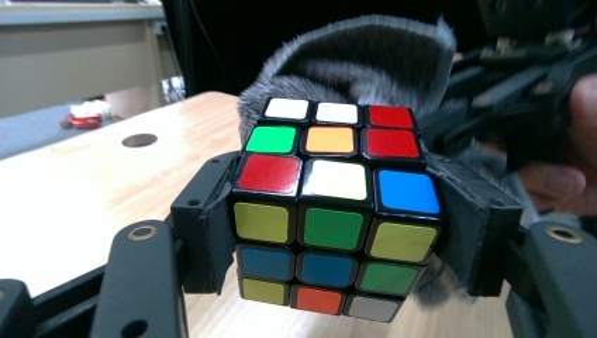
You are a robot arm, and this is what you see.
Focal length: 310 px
To grasp the multicoloured plastic puzzle cube at <337, 206>, the gripper must open about 2.2 in.
Relative to the camera, the multicoloured plastic puzzle cube at <337, 206> sits at a depth of 3.1 in.
